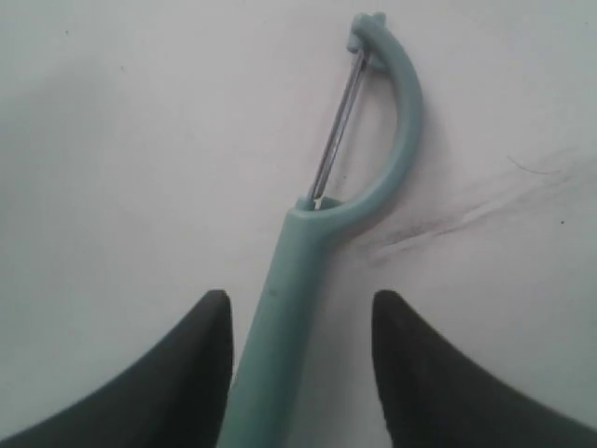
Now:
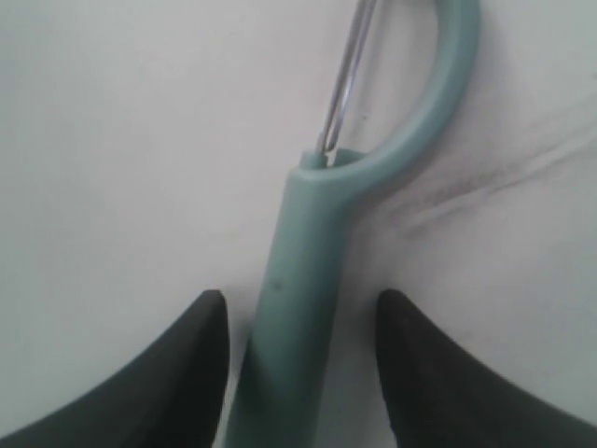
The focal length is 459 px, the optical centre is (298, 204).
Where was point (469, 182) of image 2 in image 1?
[419, 227]
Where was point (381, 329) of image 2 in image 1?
on the gripper
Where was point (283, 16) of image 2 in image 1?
[289, 102]
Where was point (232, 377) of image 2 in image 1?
[233, 369]
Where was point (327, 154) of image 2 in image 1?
[315, 200]
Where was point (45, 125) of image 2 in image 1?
[112, 167]
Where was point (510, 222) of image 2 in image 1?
[449, 259]
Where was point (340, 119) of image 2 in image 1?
[326, 175]
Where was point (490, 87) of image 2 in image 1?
[434, 160]
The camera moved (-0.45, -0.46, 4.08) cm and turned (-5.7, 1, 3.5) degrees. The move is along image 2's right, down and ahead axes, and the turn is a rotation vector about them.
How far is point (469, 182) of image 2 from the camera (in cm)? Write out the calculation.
In image 1: (419, 227)
Lens distortion: small
With the camera's turn undone = (419, 227) rotated by (5.7, -1, -3.5) degrees = (410, 174)
Shift in x = 410 - 469 = -59 px
Pixels from centre = 410 - 298 = 112 px
Depth = (focal length · move right - pixels from centre · move ahead) / shift = (459 · (-0.45) - 112 · 4.08) / (-59) = (-206.55 - 456.96) / (-59) = -663.51 / (-59) = 11.2 cm
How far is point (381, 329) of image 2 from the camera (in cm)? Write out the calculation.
In image 1: it moves with the camera, so can't triangulate
Depth ≈ 10.8 cm
